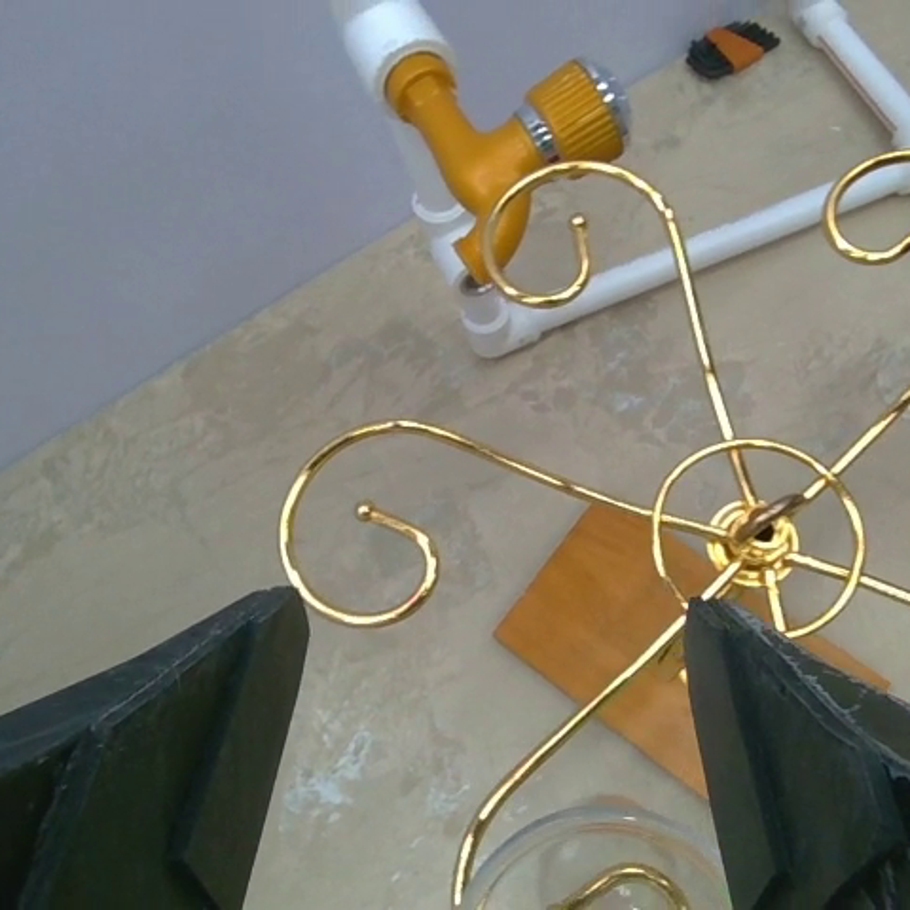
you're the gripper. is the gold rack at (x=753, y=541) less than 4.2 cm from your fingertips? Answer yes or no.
No
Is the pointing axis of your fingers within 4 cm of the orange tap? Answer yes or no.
Yes
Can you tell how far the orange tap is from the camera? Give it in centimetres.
29.1
